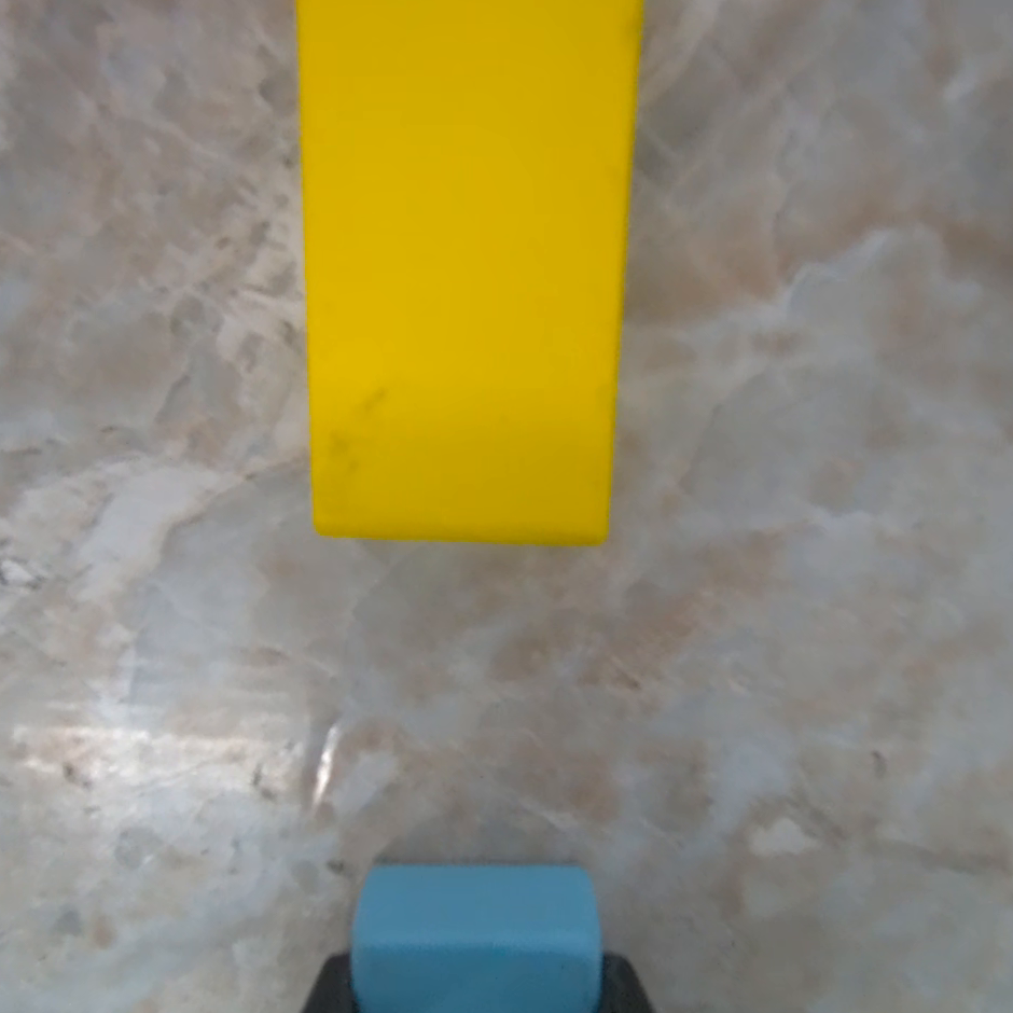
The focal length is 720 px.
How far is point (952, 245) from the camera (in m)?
0.078
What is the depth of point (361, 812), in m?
0.094
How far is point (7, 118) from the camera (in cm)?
7.5
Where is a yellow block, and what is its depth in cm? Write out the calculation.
Location: (469, 43)
Edge pixels: (305, 240), (624, 240)
Span in pixels = 624 − 305 = 319 px
Real span ≈ 2.9 cm
Depth = focal length × real span / span in pixels = 720 × 2.9 / 319 = 6.5 cm
